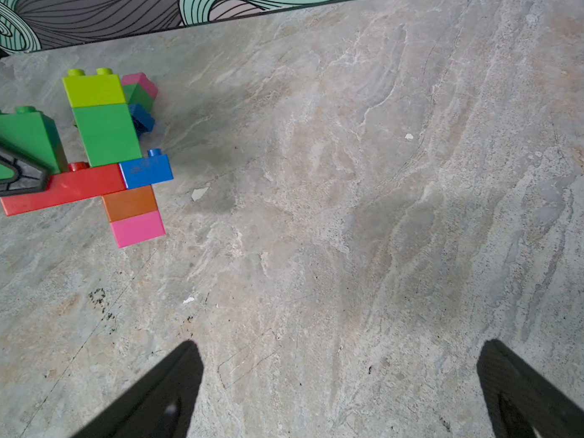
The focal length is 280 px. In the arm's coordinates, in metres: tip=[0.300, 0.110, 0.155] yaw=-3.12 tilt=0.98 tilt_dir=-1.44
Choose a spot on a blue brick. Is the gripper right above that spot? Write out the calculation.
Blue brick: at (145, 170)
Where the gripper would land: (367, 362)
Error right in the picture ≈ -0.153 m
Error up in the picture ≈ 0.116 m
Picture right, in the arm's axes = (cos(yaw), sin(yaw)) = (cos(-3.12), sin(-3.12)) = (-1.000, -0.022)
Picture up, in the arm's axes = (-sin(yaw), cos(yaw)) = (0.022, -1.000)
Move = error right × picture right + error up × picture up = -0.153 × (-1.000, -0.022) + 0.116 × (0.022, -1.000) = (0.156, -0.113) m
Target = tip + move = (0.300, 0.110) + (0.156, -0.113) = (0.456, -0.003) m
Length of the move = √(0.156² + (-0.113)²) = 0.193 m
Lined up (within 0.02 m)? 0.193 ≥ 0.02, so no
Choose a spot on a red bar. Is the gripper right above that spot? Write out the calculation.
Red bar: at (67, 188)
Where the gripper would land: (367, 362)
Error right in the picture ≈ -0.189 m
Error up in the picture ≈ 0.094 m
Picture right, in the arm's axes = (cos(yaw), sin(yaw)) = (cos(-3.12), sin(-3.12)) = (-1.000, -0.022)
Picture up, in the arm's axes = (-sin(yaw), cos(yaw)) = (0.022, -1.000)
Move = error right × picture right + error up × picture up = -0.189 × (-1.000, -0.022) + 0.094 × (0.022, -1.000) = (0.191, -0.090) m
Target = tip + move = (0.300, 0.110) + (0.191, -0.090) = (0.491, 0.020) m
Length of the move = √(0.191² + (-0.090)²) = 0.211 m
Lined up (within 0.02 m)? 0.211 ≥ 0.02, so no
